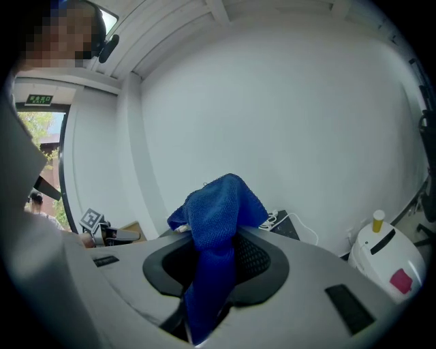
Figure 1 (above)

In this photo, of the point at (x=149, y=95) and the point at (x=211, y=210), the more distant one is the point at (x=149, y=95).
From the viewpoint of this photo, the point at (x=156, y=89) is 35.9 inches away.
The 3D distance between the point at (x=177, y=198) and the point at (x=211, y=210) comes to 40.8 inches.
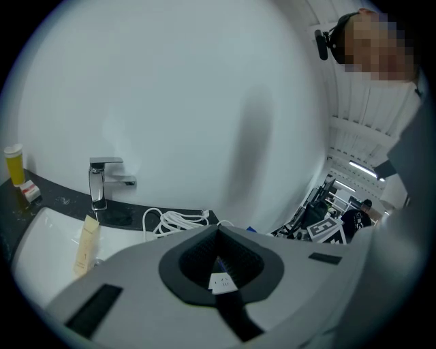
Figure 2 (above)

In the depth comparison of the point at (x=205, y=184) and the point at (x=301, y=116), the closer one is the point at (x=205, y=184).
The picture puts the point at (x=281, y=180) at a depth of 34.5 inches.
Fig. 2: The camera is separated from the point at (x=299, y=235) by 6.8 inches.
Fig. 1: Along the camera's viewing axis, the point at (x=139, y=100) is 35.2 inches out.
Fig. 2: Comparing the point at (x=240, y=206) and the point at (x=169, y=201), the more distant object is the point at (x=240, y=206).
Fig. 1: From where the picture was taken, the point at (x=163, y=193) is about 42.2 inches away.
